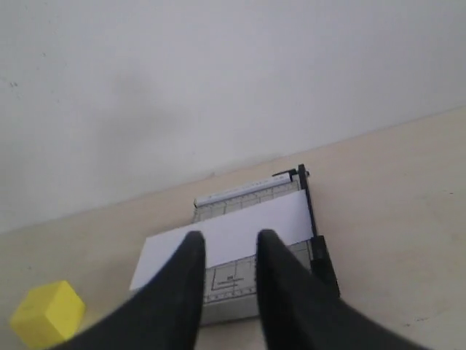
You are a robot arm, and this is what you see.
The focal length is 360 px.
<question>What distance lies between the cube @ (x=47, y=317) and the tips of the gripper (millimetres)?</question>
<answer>about 448 mm</answer>
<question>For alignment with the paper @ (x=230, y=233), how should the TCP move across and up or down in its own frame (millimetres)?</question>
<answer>right by 2 mm, then down by 198 mm</answer>
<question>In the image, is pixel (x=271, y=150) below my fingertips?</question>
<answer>no</answer>
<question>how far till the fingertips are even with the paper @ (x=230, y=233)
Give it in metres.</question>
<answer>about 0.329 m</answer>
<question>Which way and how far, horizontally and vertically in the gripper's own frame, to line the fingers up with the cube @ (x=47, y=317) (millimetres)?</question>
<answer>left by 231 mm, then down by 278 mm</answer>
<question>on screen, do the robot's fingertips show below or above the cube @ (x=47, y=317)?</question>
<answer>above</answer>
